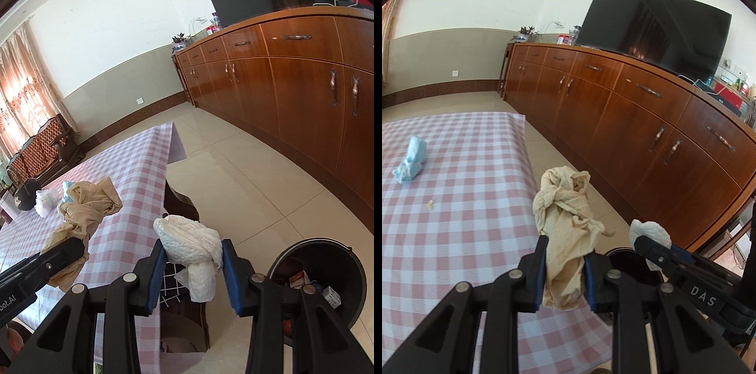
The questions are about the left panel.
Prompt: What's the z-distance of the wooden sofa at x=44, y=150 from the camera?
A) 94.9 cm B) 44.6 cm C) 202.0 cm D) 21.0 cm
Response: C

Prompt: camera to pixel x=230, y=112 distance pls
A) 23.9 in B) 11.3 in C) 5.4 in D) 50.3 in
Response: D

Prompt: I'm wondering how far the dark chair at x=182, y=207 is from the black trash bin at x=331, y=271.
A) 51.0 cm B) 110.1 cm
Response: A

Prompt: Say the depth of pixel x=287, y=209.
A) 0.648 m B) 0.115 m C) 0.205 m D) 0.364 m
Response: A

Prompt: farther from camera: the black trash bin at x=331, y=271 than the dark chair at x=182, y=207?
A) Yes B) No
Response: B

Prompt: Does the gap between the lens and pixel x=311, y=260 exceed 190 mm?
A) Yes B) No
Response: A

